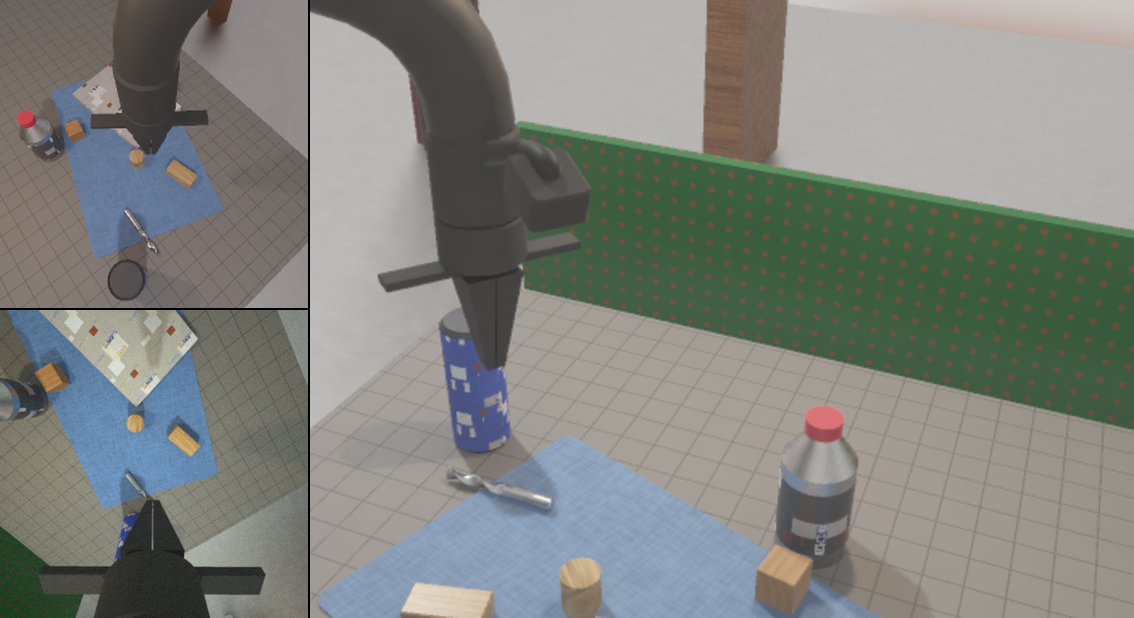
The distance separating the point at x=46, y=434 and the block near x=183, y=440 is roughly 0.27m.
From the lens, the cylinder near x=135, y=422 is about 0.32m away.
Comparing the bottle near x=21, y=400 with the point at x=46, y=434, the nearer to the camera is the bottle near x=21, y=400.
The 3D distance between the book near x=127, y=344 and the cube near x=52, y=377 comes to 0.13m.
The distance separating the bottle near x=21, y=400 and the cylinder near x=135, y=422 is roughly 0.17m.
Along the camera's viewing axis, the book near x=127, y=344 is 0.30m out.
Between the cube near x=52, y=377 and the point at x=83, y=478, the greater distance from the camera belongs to the point at x=83, y=478.
